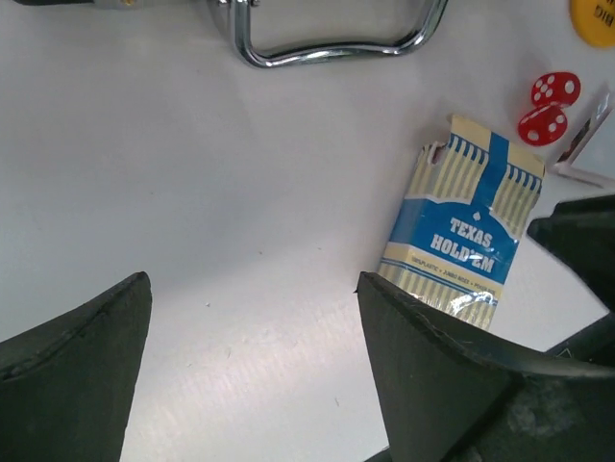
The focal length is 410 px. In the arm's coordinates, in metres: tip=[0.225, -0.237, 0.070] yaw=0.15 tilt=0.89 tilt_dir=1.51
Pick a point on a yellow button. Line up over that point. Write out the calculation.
Yellow button: at (605, 29)
Spot straight below the gripper: (225, 265)
Gap right in the picture ≈ 0.239 m
Gap up in the picture ≈ 0.141 m
Picture right, in the arm's axes = (cos(yaw), sin(yaw)) = (cos(0.15), sin(0.15)) = (0.989, 0.149)
Picture up, in the arm's axes = (-sin(yaw), cos(yaw)) = (-0.149, 0.989)
Move = gap right × picture right + gap up × picture up = 0.239 × (0.989, 0.149) + 0.141 × (-0.149, 0.989) = (0.215, 0.175) m
Goal = tip + move = (0.225, -0.237) + (0.215, 0.175) = (0.440, -0.062) m
Length of the move = √(0.215² + 0.175²) = 0.277 m
Lined up to begin with (within 0.02 m)? 0.277 ≥ 0.02, so no
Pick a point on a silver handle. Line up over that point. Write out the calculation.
Silver handle: at (329, 52)
Spot straight below the gripper: (225, 265)
Gap right in the picture ≈ 0.054 m
Gap up in the picture ≈ 0.109 m
Picture right, in the arm's axes = (cos(yaw), sin(yaw)) = (cos(0.15), sin(0.15)) = (0.989, 0.149)
Picture up, in the arm's axes = (-sin(yaw), cos(yaw)) = (-0.149, 0.989)
Move = gap right × picture right + gap up × picture up = 0.054 × (0.989, 0.149) + 0.109 × (-0.149, 0.989) = (0.037, 0.116) m
Goal = tip + move = (0.225, -0.237) + (0.037, 0.116) = (0.262, -0.121) m
Length of the move = √(0.037² + 0.116²) = 0.122 m
Lined up to begin with (within 0.02 m)? 0.122 ≥ 0.02, so no
